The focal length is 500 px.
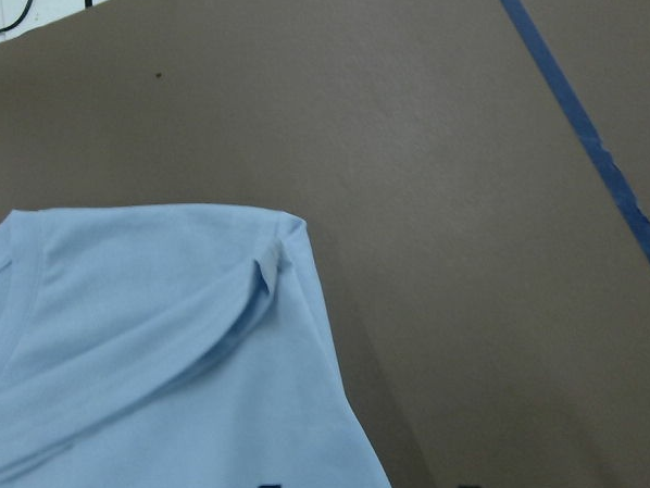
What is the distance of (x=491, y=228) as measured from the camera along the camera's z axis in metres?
0.255

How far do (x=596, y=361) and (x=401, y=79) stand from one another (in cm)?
17.9

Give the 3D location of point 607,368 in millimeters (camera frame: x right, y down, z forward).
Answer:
(127, 56, 226)

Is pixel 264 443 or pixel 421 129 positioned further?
pixel 421 129

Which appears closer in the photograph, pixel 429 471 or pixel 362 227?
pixel 429 471

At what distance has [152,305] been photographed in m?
0.272

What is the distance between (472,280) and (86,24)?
0.307m

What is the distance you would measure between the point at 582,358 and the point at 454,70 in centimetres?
16.8

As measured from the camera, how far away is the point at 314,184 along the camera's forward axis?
0.279 meters

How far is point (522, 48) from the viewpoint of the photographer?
0.284 m

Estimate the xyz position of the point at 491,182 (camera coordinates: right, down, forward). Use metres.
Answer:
(0.087, -0.032, 0.262)

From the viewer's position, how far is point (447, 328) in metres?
0.244

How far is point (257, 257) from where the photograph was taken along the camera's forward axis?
0.269 meters

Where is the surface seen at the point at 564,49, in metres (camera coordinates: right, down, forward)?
(0.134, -0.109, 0.279)

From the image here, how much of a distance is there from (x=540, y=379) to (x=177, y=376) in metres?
0.175

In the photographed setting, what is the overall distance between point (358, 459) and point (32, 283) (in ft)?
0.677

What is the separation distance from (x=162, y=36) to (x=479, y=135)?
215 millimetres

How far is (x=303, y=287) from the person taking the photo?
259 millimetres

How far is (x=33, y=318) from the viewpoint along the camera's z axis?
0.281 metres

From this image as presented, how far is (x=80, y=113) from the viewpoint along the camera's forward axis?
1.055 ft

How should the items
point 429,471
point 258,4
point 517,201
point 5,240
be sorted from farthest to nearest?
point 258,4
point 5,240
point 517,201
point 429,471

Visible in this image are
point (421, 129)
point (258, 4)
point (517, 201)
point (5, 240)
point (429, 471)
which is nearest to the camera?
point (429, 471)

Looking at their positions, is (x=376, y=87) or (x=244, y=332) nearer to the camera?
(x=244, y=332)
